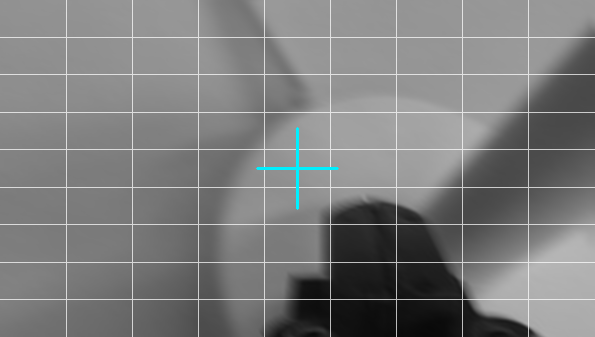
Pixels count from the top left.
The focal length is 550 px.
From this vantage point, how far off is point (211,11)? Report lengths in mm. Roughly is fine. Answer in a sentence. From where the picture was taken, point (211,11) is about 192 millimeters away.
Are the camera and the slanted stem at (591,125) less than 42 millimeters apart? no
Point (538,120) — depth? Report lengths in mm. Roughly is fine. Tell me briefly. The picture puts point (538,120) at a depth of 80 millimeters.
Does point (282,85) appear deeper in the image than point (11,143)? yes
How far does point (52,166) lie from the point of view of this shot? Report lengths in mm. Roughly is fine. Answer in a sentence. The estimated depth of point (52,166) from the camera is 149 millimeters.
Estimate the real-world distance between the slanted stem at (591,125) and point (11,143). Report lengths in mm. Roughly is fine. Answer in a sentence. distance from the slanted stem at (591,125) to point (11,143) is roughly 138 millimeters
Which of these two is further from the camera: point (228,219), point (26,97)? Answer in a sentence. Of point (228,219) and point (26,97), the one with the larger depth is point (26,97).
